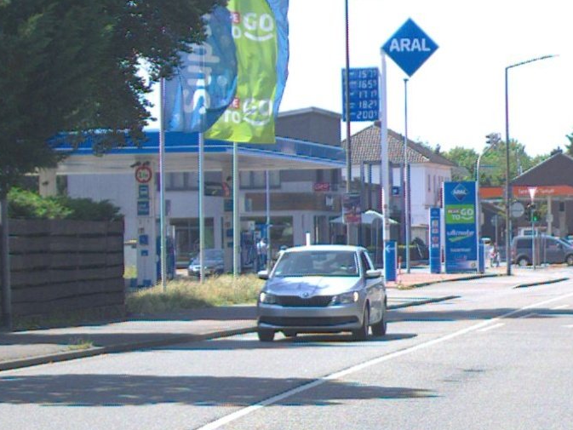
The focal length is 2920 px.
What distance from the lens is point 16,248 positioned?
50.8 meters

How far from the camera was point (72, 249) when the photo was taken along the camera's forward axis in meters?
52.1

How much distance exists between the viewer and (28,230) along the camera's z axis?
49034 millimetres

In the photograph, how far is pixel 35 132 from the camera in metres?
43.5

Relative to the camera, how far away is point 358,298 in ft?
146

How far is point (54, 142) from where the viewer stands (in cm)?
4360

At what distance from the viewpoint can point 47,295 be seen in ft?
166

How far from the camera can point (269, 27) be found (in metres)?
72.4
